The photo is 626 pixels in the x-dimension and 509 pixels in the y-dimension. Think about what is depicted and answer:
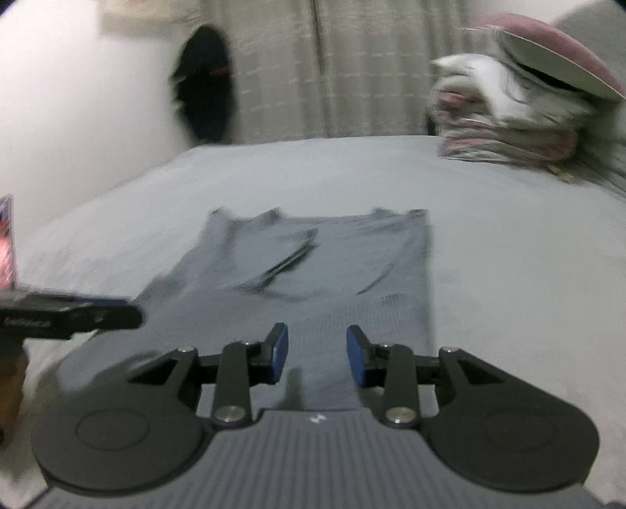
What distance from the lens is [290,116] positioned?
7.676ft

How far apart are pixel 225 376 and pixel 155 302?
23.1 cm

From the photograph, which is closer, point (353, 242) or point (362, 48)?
point (353, 242)

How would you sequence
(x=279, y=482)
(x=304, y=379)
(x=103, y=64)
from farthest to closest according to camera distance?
(x=103, y=64), (x=304, y=379), (x=279, y=482)

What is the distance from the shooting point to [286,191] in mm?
589

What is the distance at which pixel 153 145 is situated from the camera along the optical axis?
6.622 feet

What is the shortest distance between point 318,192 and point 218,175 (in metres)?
0.467

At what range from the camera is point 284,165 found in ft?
2.788

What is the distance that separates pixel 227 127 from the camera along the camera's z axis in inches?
94.63

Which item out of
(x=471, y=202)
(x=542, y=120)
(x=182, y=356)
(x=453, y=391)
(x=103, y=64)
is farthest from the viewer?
(x=103, y=64)

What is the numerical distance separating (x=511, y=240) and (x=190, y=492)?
0.397 meters

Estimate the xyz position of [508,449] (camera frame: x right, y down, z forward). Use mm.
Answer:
(37, 37, 37)

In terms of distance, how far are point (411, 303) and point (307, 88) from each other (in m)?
2.470

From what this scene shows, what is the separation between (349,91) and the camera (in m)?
2.104

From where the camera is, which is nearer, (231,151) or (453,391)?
(453,391)

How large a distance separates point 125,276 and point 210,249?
0.141 meters

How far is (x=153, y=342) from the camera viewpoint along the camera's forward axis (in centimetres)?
19.4

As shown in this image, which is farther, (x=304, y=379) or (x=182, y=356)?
(x=304, y=379)

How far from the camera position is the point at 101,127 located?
1506mm

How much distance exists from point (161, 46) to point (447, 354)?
2.956 m

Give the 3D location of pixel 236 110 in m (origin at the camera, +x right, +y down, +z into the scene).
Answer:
(-0.744, -1.399, 2.407)

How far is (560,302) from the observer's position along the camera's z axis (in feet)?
0.654

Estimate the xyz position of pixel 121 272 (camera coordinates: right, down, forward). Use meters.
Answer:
(-0.283, 0.020, 0.355)
